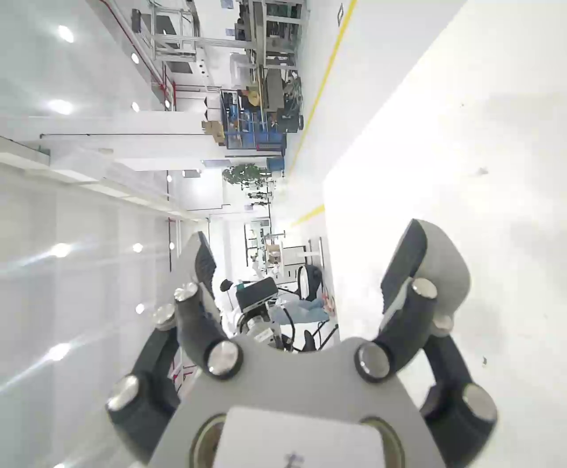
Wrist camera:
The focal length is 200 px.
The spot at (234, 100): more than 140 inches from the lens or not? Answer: yep
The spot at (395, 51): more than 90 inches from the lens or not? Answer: nope
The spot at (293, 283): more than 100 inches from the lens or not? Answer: yep
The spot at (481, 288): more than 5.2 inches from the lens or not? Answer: yep
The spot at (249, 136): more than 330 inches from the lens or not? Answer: nope
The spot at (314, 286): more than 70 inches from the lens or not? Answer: yep
